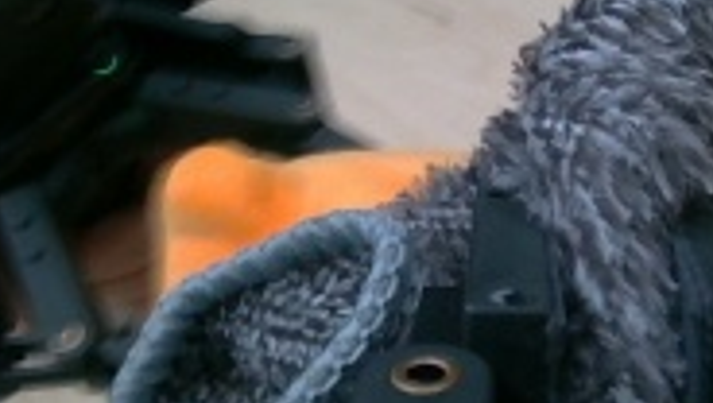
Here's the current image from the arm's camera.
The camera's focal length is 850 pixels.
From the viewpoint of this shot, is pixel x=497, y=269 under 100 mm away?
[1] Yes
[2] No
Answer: [1]
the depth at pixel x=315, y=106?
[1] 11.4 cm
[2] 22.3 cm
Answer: [2]
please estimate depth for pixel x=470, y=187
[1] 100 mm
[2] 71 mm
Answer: [1]
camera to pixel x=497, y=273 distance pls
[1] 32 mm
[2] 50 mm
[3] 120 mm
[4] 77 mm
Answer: [4]
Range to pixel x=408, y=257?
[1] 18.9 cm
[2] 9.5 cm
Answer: [2]
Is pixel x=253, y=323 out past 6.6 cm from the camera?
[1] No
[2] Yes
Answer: [2]
